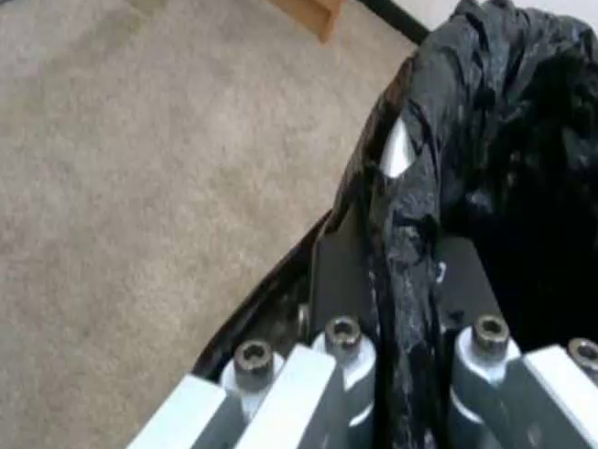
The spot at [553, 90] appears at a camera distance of 16.4 cm.
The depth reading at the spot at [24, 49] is 58.0 cm.
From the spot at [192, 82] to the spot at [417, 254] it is 64.6 cm.
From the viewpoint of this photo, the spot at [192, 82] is 69.5 cm away.
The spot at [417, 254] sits 9.8 cm from the camera.
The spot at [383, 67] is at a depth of 105.3 cm.
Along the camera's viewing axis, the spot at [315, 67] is 90.0 cm out.
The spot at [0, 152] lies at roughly 48.9 cm from the camera.
